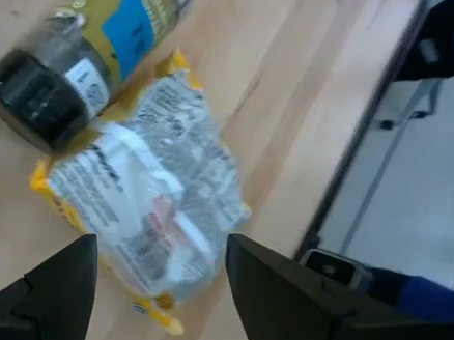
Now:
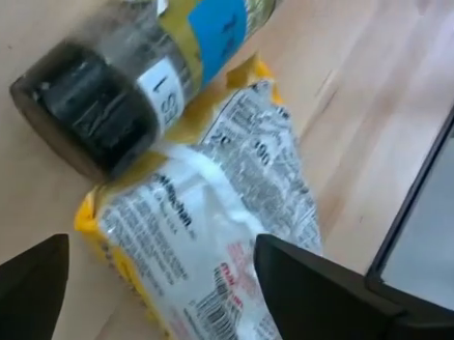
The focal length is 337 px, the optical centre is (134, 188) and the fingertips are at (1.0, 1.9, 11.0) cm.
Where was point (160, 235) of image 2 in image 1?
[94, 189]
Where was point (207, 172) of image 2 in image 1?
[131, 142]
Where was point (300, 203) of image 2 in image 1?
[220, 167]
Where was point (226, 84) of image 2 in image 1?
[155, 74]
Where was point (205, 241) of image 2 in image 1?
[132, 193]
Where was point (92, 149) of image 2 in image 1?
[38, 129]
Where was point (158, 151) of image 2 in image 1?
[93, 128]
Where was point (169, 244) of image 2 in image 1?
[102, 195]
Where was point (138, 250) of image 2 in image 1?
[76, 199]
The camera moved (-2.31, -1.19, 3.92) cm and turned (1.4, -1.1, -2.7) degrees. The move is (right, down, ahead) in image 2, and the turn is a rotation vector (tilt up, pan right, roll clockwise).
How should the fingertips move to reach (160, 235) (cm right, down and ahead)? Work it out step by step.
Same point in image 1: (94, 189)
Lens distortion: small
Without the rotation = (94, 189) rotated by (-1.4, 1.1, 2.7) degrees = (100, 195)
Shift in x = 100 − 160 = -60 px
Pixels from centre = 100 − 134 = -34 px
Depth = (focal length × move right − pixels from centre × move ahead) / shift = (337 × (-2.31) − (-34) × 3.92) / (-60) = (-778.47 − (-133.28)) / (-60) = -645.19 / (-60) = 10.8 cm
Right of the camera = (x − centre x) × depth / focal length = (160 − 134) × 10.8 / 337 = 0.8 cm
Down from the camera = (y − centre y) × depth / focal length = (235 − 188) × 10.8 / 337 = 1.5 cm
From the fingertips = (right, down, depth) − fingertips = (0.8, 1.5, 10.8) − (1.0, 1.9, 11.0) = (-0.2, -0.4, -0.2) cm
Between the fingers? yes
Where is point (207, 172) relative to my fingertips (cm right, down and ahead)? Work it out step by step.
Same point in image 1: (131, 142)
Lens distortion: small
Without the rotation = (131, 142) rotated by (-1.4, 1.1, 2.7) degrees = (139, 150)
Shift in x = 139 − 207 = -68 px
Pixels from centre = 139 − 134 = 5 px
Depth = (focal length × move right − pixels from centre × move ahead) / shift = (337 × (-2.31) − 5 × 3.92) / (-68) = (-778.47 − 19.6) / (-68) = -798.07 / (-68) = 11.7 cm
Right of the camera = (x − centre x) × depth / focal length = (207 − 134) × 11.7 / 337 = 2.5 cm
Down from the camera = (y − centre y) × depth / focal length = (172 − 188) × 11.7 / 337 = -0.6 cm
From the fingertips = (right, down, depth) − fingertips = (2.5, -0.6, 11.7) − (1.0, 1.9, 11.0) = (1.5, -2.5, 0.7) cm
Between the fingers? no
